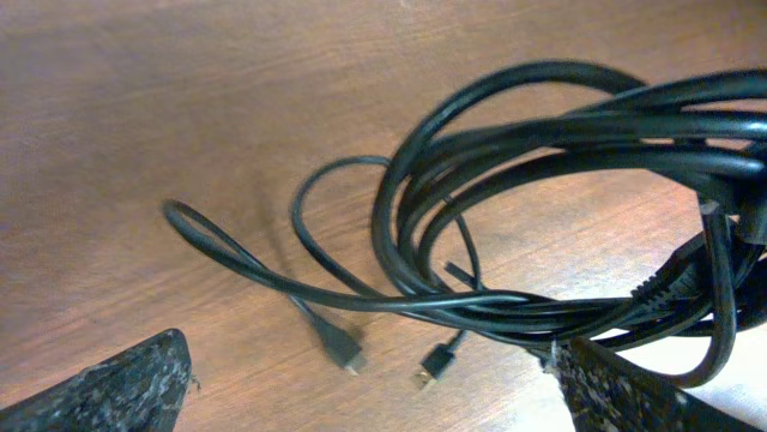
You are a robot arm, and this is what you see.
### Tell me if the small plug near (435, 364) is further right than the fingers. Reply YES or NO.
YES

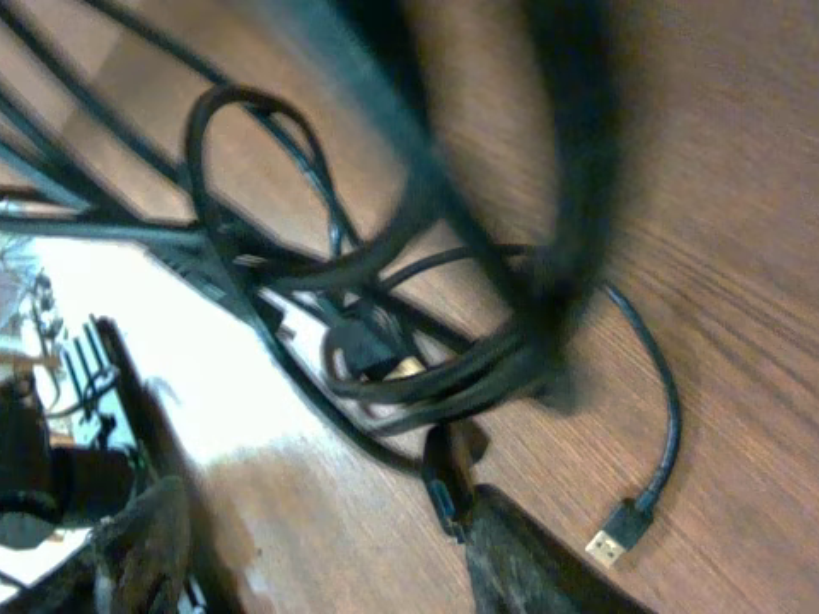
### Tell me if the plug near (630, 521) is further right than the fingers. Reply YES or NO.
YES

